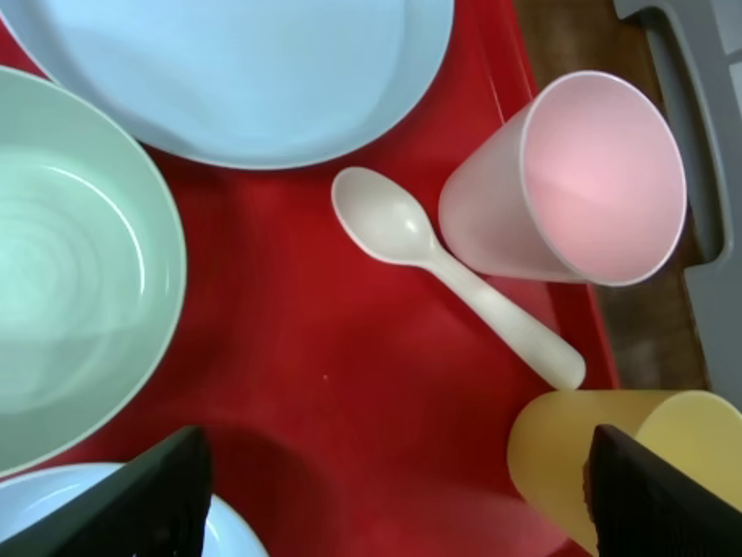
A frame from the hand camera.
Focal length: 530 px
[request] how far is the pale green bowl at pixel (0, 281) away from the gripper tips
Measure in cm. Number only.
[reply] 17.2
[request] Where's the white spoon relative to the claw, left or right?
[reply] right
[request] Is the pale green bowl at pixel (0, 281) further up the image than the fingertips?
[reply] yes
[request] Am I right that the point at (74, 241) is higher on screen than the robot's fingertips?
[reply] yes
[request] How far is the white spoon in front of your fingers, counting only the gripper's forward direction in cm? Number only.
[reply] 14.6
